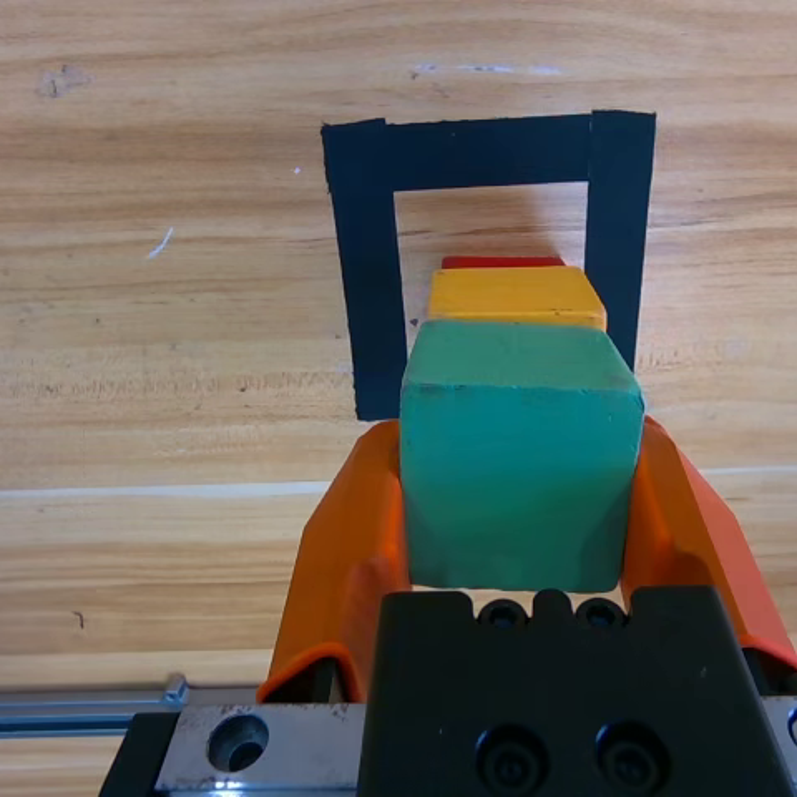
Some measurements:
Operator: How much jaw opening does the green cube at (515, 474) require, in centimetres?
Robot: Something like 4.0 centimetres.
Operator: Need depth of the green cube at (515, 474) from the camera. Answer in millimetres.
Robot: 113 millimetres from the camera.
